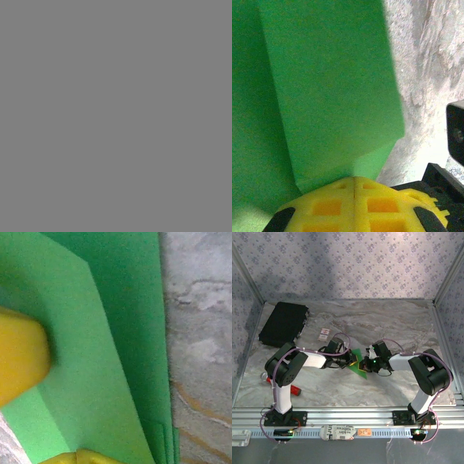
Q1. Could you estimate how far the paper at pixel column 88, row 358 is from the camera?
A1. ~8.0 centimeters.

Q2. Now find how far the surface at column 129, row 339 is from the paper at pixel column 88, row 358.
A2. ~1.5 centimeters.

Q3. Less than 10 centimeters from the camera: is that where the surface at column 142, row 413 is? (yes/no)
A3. Yes.

